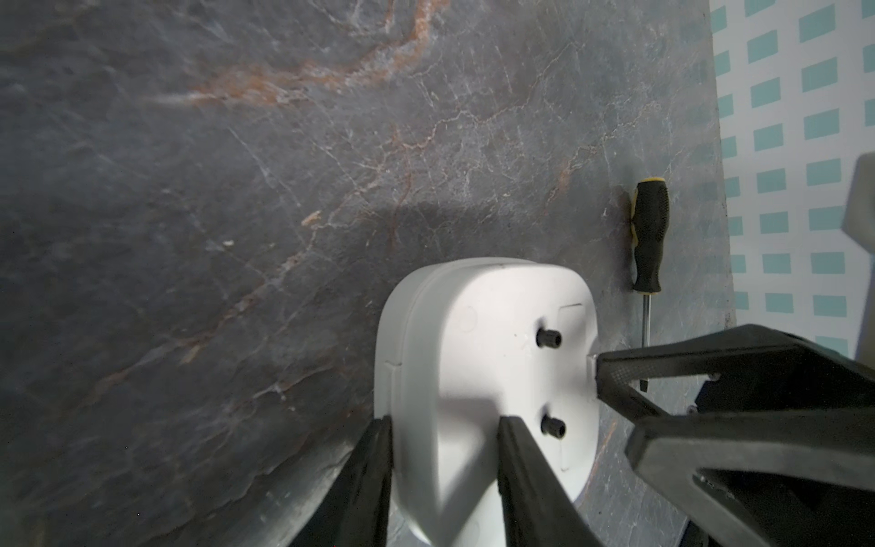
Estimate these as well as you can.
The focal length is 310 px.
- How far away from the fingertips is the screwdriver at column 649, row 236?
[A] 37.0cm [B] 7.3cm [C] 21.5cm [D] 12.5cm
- [C] 21.5cm
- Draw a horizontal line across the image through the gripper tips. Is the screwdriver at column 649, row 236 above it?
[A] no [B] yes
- [B] yes
